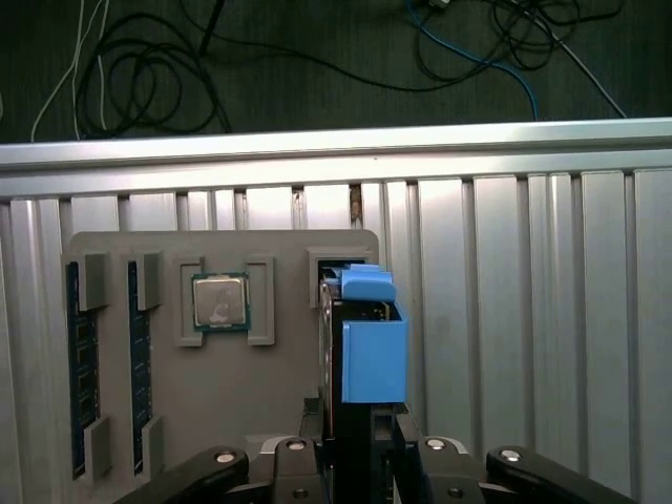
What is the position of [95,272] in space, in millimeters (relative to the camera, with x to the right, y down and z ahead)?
(-155, 10, 264)

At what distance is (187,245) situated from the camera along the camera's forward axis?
27.9cm

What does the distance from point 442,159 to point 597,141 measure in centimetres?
11.5

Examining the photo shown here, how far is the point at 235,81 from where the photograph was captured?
110.6 centimetres

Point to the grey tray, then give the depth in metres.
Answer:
(282, 399), 0.285 metres

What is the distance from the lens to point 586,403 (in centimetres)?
30.4

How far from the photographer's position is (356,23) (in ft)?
3.657

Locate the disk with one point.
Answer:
[371,357]

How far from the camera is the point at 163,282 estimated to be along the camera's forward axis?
0.277 metres

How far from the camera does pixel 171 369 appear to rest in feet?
0.924

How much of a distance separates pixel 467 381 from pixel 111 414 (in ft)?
0.818

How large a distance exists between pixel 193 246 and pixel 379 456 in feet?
0.648

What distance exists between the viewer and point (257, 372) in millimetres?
284

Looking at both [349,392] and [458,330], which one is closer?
[349,392]

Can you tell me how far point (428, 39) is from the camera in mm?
1123

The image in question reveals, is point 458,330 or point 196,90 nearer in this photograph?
point 458,330

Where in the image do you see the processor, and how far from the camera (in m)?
(221, 303), 0.269 m

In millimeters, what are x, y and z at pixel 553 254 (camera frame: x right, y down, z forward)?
(158, -2, 300)

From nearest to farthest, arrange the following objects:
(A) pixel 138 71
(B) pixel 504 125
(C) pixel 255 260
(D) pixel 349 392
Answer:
(D) pixel 349 392, (C) pixel 255 260, (B) pixel 504 125, (A) pixel 138 71

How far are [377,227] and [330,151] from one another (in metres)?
0.062
